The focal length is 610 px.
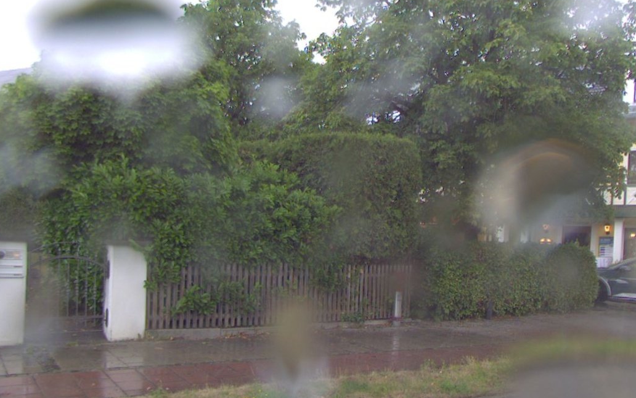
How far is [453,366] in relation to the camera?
290 inches

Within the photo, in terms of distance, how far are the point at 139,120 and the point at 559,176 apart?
35.3 ft

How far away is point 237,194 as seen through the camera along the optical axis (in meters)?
9.49

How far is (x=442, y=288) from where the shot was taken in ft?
39.7

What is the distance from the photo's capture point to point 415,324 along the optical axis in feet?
35.9

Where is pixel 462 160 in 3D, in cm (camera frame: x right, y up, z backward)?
(350, 86, -1495)

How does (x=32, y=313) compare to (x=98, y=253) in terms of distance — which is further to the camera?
(x=32, y=313)

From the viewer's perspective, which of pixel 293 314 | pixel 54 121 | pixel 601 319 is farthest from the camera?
pixel 601 319

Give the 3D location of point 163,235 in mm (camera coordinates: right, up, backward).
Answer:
(-2200, -504, -8589)

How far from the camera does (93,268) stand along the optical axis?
27.3 feet

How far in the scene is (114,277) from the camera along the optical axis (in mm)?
8190

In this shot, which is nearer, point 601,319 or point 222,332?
point 222,332

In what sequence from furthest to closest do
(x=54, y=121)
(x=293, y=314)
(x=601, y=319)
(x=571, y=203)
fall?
(x=601, y=319)
(x=571, y=203)
(x=293, y=314)
(x=54, y=121)

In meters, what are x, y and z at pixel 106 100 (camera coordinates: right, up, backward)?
(-2.86, 1.26, -8.31)

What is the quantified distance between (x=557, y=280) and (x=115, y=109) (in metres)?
11.0

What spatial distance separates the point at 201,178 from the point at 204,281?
1.49 metres

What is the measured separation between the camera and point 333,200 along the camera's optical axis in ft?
35.0

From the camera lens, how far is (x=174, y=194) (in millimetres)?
8644

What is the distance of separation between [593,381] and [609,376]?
15.7 inches

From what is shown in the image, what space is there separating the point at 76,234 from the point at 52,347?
5.75 ft

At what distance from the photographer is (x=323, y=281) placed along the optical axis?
1048 centimetres

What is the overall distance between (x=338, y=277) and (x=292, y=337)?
1.42 meters

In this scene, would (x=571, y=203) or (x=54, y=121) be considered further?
(x=571, y=203)
